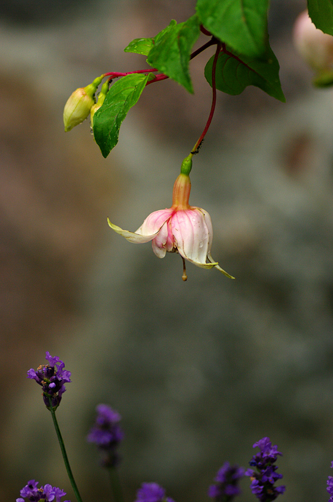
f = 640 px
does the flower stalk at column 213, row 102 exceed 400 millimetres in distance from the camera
no
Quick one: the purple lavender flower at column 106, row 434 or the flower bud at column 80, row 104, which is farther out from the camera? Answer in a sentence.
Of the flower bud at column 80, row 104 and the purple lavender flower at column 106, row 434, the more remote from the camera is the purple lavender flower.
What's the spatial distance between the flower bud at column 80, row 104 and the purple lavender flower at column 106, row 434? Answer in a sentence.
The flower bud at column 80, row 104 and the purple lavender flower at column 106, row 434 sit about 189 millimetres from each other.
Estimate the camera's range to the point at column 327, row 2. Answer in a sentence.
The point at column 327, row 2 has a depth from the camera of 247 millimetres.
